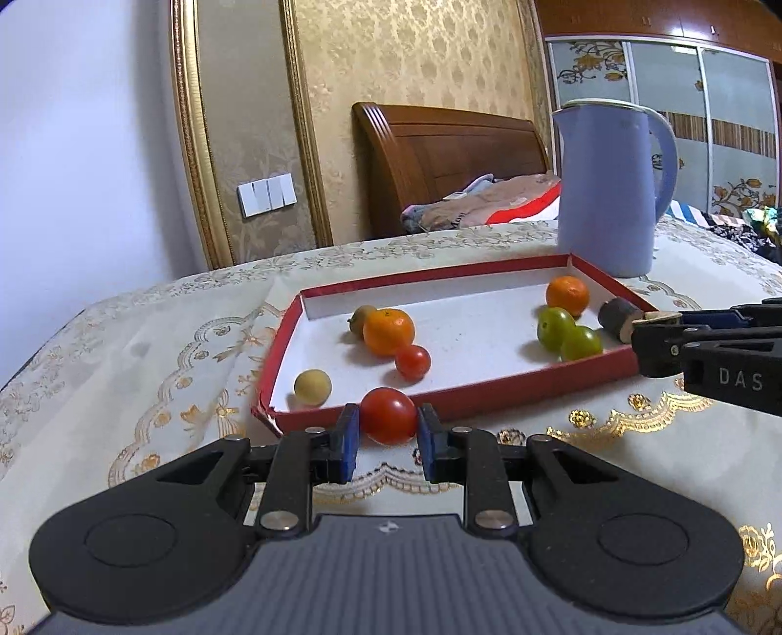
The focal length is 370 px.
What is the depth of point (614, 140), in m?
0.355
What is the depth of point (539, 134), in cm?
252.1
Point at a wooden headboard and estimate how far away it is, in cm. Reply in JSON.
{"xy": [427, 153], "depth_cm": 137.8}
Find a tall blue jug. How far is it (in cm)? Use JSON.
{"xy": [612, 208], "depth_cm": 39.2}
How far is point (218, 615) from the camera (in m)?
0.035
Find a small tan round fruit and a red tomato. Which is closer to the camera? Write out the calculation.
Small tan round fruit: at (313, 384), depth ≈ 25.8 cm
Red tomato: at (386, 411), depth ≈ 14.7 cm
Compare the depths: 14.7 < 25.8
Closer to the camera: red tomato
